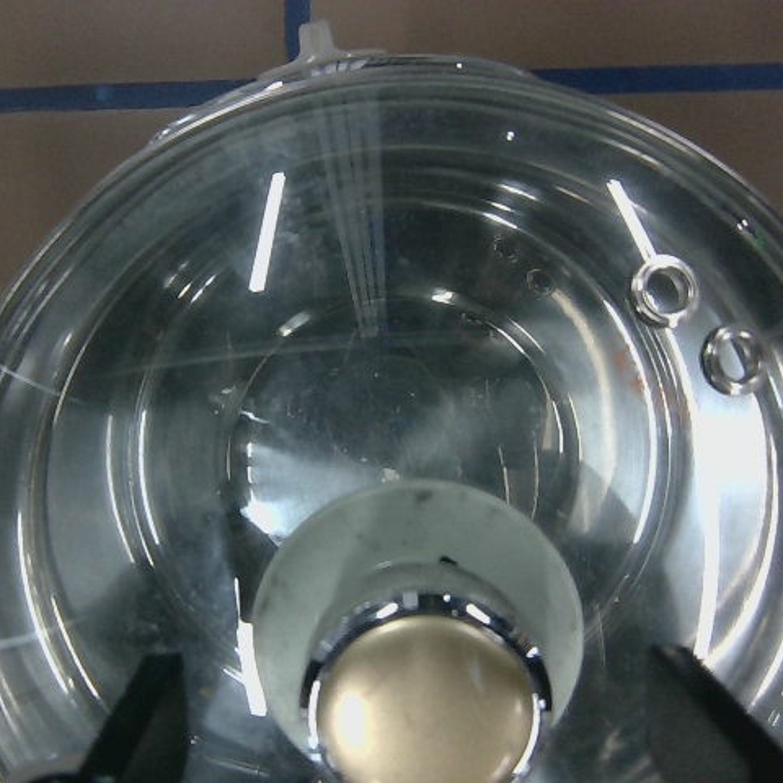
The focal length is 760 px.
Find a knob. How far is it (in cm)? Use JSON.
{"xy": [423, 708], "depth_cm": 13.2}
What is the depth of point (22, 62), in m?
0.298
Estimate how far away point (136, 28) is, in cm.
29.5
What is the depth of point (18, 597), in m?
0.202
